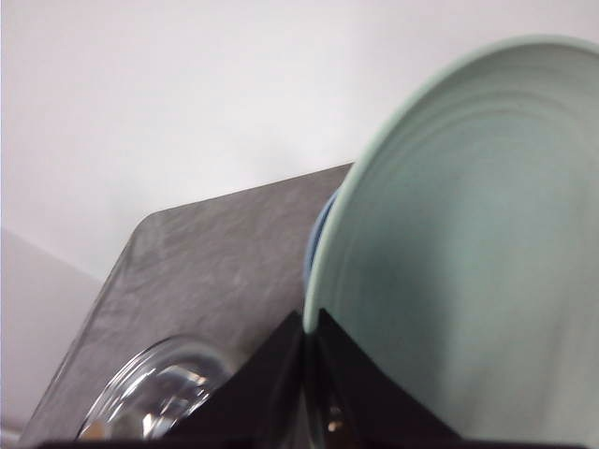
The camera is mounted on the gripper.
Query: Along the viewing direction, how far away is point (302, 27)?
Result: about 51.7 cm
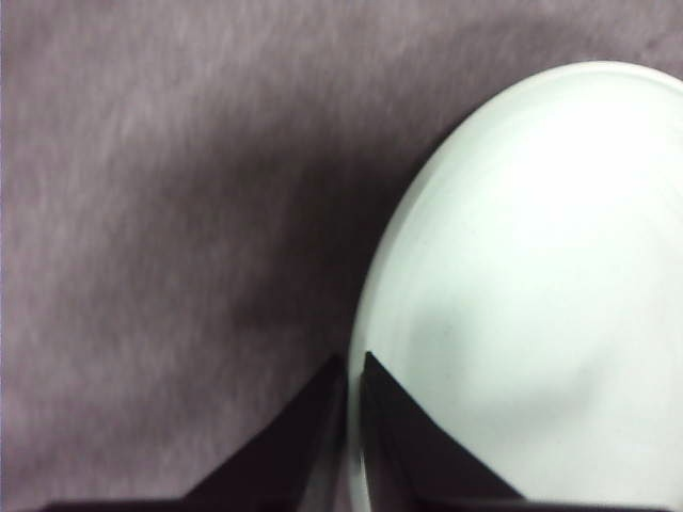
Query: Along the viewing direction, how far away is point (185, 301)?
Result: about 12.1 cm
